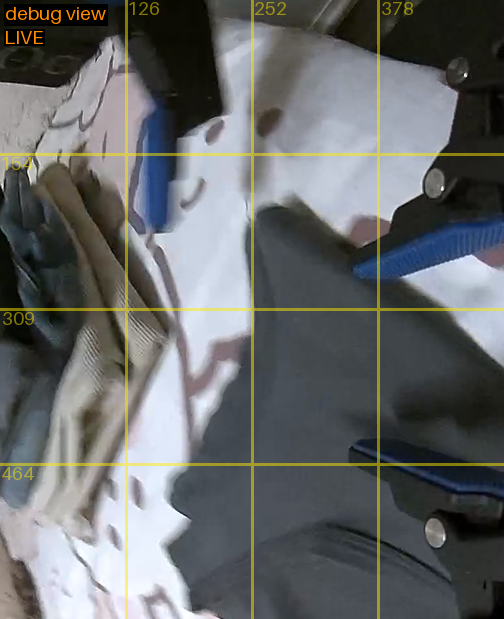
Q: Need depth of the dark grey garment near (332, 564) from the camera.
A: 137 millimeters
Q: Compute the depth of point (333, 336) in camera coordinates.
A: 146 millimeters
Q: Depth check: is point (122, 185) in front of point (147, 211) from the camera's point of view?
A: Nope
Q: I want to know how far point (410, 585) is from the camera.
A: 113 millimeters
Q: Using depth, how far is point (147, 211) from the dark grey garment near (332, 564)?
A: 160 millimeters
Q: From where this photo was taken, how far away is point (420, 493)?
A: 79 millimeters
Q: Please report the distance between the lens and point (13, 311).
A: 221 millimeters
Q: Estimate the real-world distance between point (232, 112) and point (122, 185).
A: 140 millimeters
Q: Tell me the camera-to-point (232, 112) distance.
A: 211 millimeters
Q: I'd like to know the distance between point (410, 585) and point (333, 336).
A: 102 millimeters
